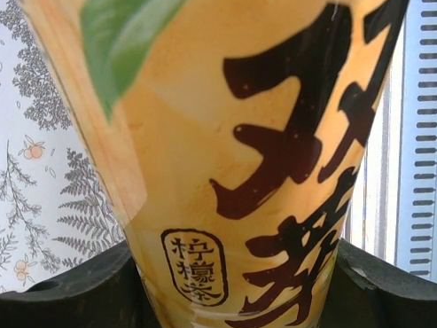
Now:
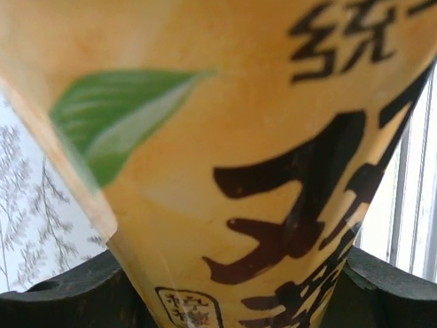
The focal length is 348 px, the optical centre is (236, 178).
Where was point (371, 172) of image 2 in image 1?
on the gripper
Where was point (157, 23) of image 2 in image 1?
out of view
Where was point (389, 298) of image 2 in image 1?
on the gripper
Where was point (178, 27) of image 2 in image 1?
out of view
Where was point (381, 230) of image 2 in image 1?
hidden
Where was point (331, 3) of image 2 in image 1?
out of view
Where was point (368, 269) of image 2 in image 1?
on the gripper
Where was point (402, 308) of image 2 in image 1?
on the gripper
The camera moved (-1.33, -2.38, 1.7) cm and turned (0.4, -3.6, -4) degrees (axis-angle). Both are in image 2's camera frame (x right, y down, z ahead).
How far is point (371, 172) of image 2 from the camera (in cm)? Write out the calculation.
In image 1: it moves with the camera, so can't triangulate
Depth by eye ≈ 5.9 cm
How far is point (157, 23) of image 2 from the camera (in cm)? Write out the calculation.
In image 1: out of view, so can't triangulate
Depth by eye ≈ 3.9 cm
